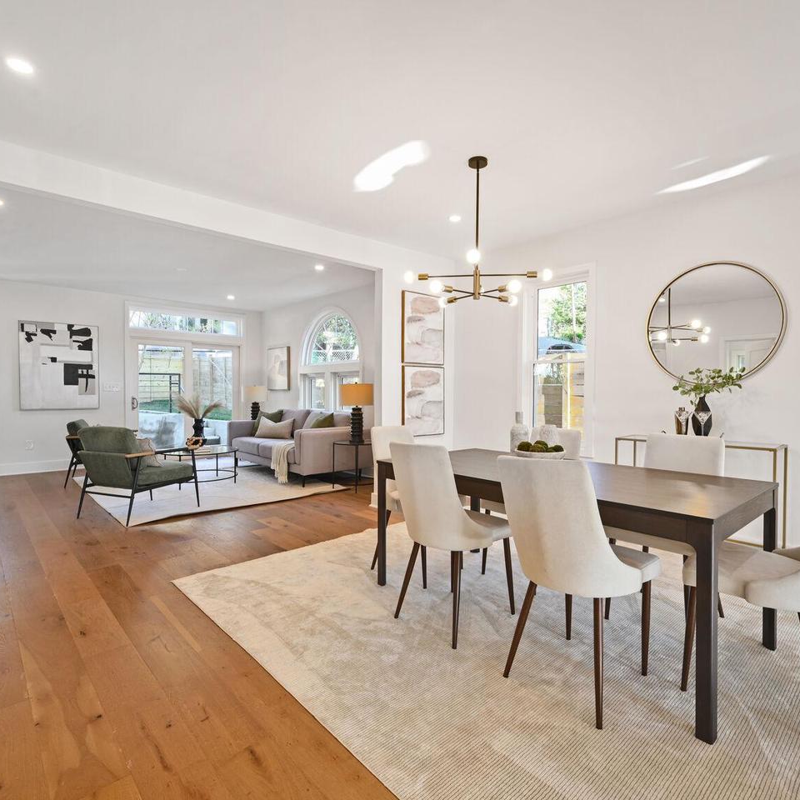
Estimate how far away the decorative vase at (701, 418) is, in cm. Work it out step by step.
Endpoints: (701, 396), (701, 436)
Physical span ≈ 28.8 cm
Apparent span = 436 − 396 = 40 px
Focal length ≈ 470 px
Distance = focal length × physical span ÷ apparent span = 470 × 28.8 ÷ 40 = 338.4 cm
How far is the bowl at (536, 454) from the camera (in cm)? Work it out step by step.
Endpoints: (511, 454), (565, 454)
Physical span ≈ 30.8 cm
Apparent span = 565 − 511 = 54 px
Distance = focal length × physical span ÷ apparent span = 470 × 30.8 ÷ 54 = 268.1 cm
